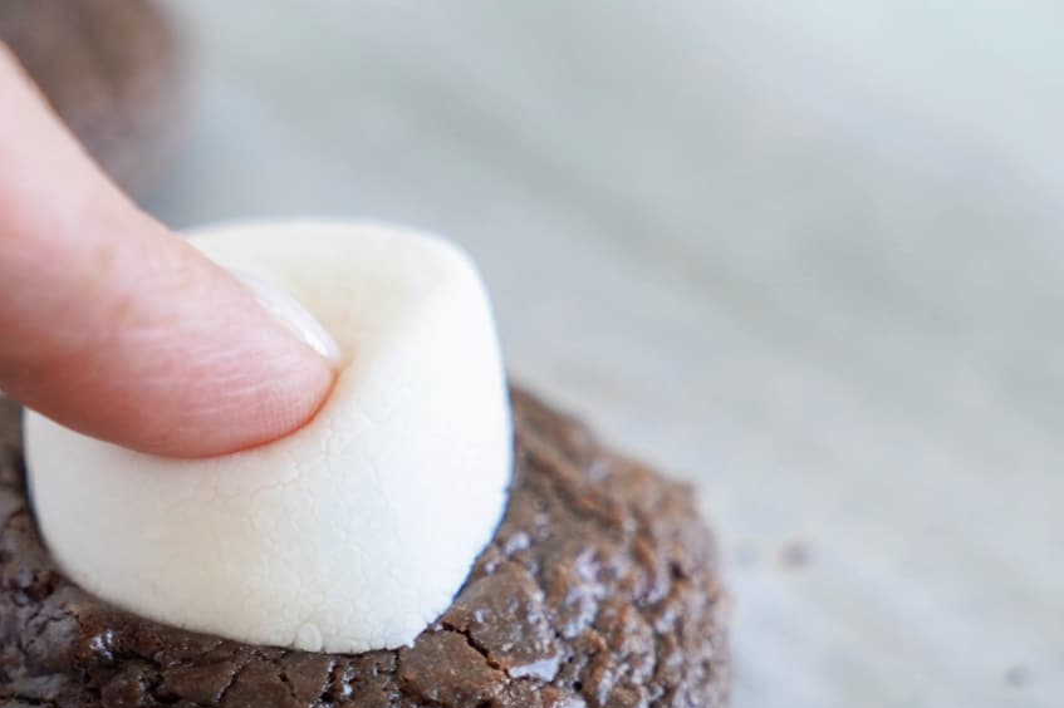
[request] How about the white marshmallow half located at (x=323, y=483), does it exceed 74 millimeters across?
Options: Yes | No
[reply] No
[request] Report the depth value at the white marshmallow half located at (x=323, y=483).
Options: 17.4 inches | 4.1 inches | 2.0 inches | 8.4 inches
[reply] 8.4 inches
